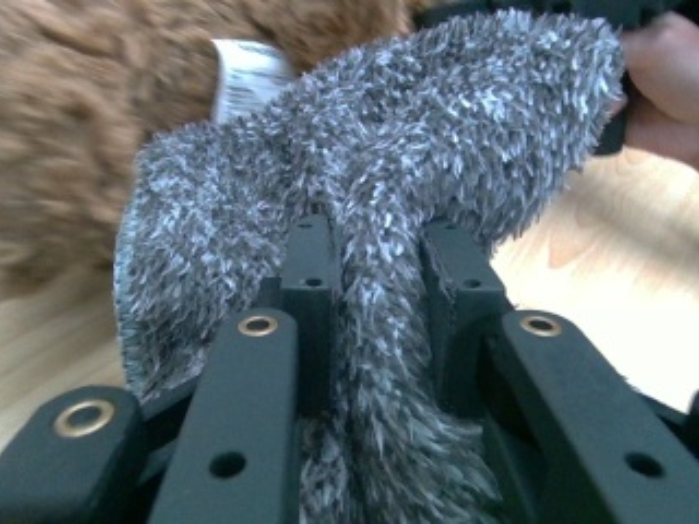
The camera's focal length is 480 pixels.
(1) I'd like the distance from the camera to the grey shaggy cloth at (394, 197). (Unit: mm) Tell me briefly.
Solution: Depth: 98 mm.
(2) does point (479, 463) exceed 40 mm in distance from the camera
Solution: yes
(3) Which one is closer up, point (210, 376) or point (654, 44)? Answer in a sentence.
Solution: It's point (210, 376).
